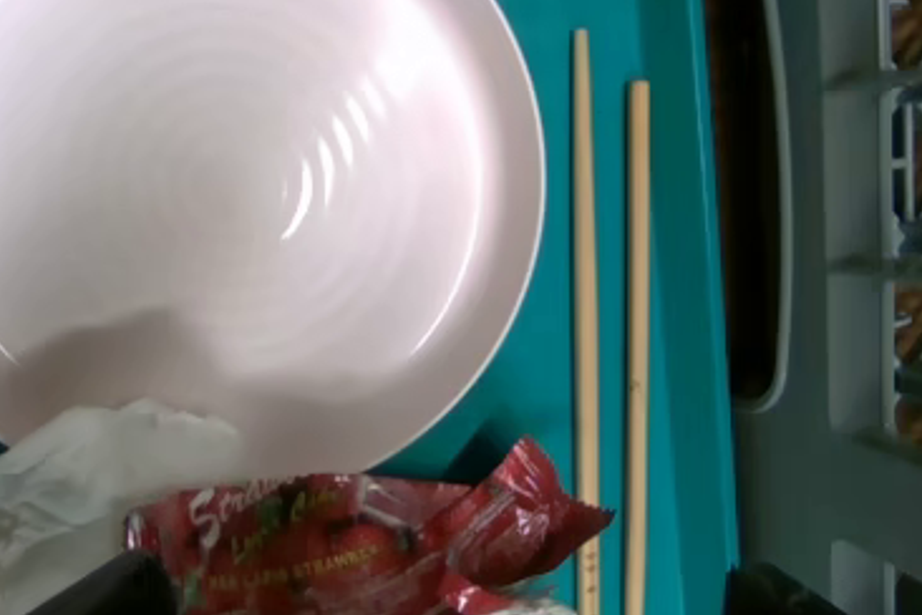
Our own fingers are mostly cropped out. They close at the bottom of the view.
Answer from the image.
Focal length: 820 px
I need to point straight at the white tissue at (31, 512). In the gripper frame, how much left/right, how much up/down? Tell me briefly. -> The gripper should go 4.4 inches left and 2.9 inches down.
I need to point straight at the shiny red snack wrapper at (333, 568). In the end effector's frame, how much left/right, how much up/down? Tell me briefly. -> You'd move 1.3 inches left and 3.8 inches down.
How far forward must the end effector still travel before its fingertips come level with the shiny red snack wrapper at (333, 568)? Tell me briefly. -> About 4.1 inches.
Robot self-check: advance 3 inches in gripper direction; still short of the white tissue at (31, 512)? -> yes
